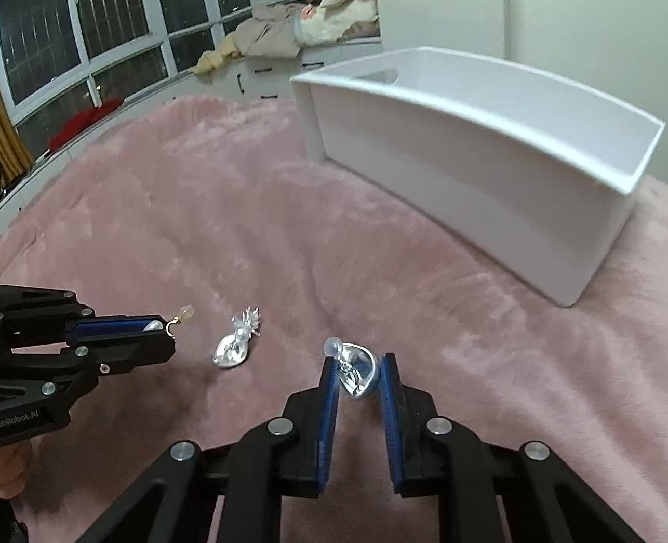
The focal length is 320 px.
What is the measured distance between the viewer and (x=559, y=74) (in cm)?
64.9

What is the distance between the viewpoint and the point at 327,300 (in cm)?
18.7

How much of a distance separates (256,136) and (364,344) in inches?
14.46

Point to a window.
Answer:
[101, 16]

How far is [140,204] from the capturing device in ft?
1.197

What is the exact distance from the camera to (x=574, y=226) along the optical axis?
12.2 cm

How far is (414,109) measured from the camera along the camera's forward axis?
6.82 inches

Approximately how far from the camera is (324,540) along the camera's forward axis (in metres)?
0.099

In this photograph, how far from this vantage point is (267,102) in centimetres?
58.0

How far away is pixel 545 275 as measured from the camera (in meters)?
0.158

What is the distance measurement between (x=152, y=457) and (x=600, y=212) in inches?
10.42

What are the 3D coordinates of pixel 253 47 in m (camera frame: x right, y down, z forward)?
(-0.448, -1.173, 1.336)

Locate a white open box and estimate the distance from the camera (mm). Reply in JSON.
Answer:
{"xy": [465, 161], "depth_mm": 166}

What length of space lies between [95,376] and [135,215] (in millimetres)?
301

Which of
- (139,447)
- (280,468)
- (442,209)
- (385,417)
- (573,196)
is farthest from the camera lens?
(442,209)

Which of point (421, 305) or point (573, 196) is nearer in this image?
point (573, 196)

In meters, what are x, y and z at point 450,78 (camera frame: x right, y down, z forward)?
(0.128, -0.223, 0.299)

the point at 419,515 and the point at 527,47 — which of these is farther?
the point at 527,47

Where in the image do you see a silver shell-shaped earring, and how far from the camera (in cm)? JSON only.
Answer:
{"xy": [358, 377], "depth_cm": 12.0}

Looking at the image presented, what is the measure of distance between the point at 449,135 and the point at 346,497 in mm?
194
